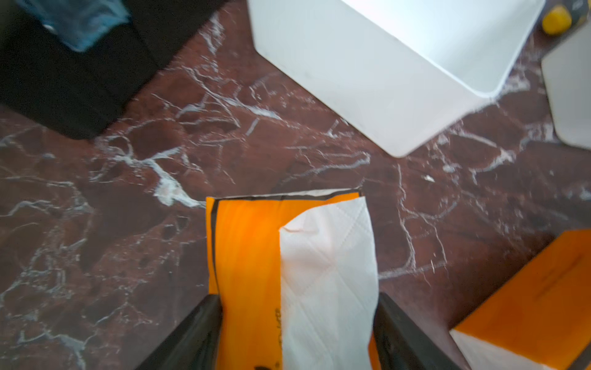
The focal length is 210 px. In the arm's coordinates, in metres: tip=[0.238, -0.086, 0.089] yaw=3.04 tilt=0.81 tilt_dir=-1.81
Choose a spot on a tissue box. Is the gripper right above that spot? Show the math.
Tissue box: at (403, 64)
Spot straight below the gripper: (281, 283)
Gap right in the image ≈ 0.073 m
Gap up in the image ≈ 0.132 m
Image right, in the arm's axes = (cos(yaw), sin(yaw)) = (cos(3.04), sin(3.04)) = (-0.995, 0.101)
Image up, in the arm's axes = (-sin(yaw), cos(yaw)) = (-0.101, -0.995)
Move = gap right × image right + gap up × image up = 0.073 × (-0.995, 0.101) + 0.132 × (-0.101, -0.995) = (-0.086, -0.124) m
New position = tip + move = (0.238, -0.086) + (-0.086, -0.124) = (0.152, -0.210) m
Length of the move = √((-0.086)² + (-0.124)²) = 0.151 m
Lined up (within 0.02 m)? 0.151 ≥ 0.02, so no
